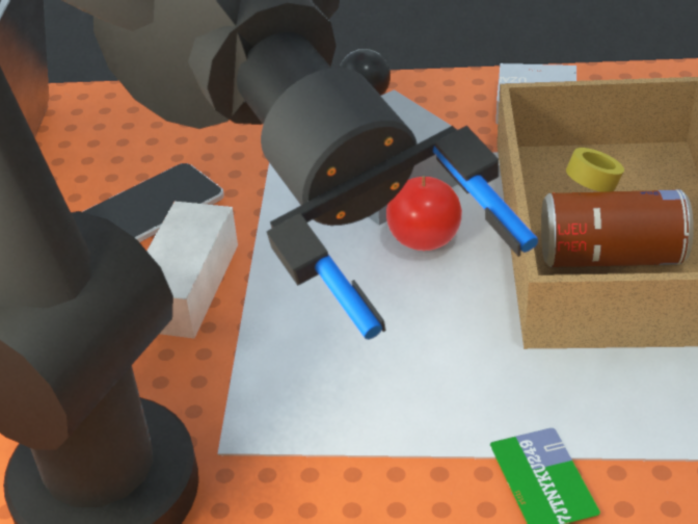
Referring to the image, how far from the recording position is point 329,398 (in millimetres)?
894

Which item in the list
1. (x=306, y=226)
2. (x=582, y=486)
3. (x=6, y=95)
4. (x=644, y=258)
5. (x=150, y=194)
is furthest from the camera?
(x=150, y=194)

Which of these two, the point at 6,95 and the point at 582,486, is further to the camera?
the point at 582,486

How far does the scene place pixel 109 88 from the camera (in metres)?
1.289

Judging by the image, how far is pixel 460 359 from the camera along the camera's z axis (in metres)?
0.921

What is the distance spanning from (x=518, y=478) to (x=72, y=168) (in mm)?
606

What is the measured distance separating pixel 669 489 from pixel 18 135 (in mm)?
524

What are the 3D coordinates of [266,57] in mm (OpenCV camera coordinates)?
(-46, -113, 605)

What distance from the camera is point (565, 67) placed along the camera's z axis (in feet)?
3.978

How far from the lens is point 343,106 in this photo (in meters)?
0.560

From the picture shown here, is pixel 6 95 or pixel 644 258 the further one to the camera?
pixel 644 258

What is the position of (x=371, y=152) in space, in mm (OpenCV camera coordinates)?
(11, -57, 565)

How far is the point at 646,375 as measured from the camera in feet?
2.942

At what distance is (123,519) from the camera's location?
0.772 m

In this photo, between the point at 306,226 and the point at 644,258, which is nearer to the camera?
the point at 306,226

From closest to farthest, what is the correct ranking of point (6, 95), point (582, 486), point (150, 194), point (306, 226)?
point (306, 226), point (6, 95), point (582, 486), point (150, 194)

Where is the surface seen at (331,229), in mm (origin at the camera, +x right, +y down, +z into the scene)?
(-17, -32, 1062)

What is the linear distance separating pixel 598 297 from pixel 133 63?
0.429 meters

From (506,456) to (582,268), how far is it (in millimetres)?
230

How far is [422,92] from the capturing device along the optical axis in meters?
1.246

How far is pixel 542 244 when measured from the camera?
3.303 feet

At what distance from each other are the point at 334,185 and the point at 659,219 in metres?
0.470

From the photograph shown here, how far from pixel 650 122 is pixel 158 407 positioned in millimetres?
587
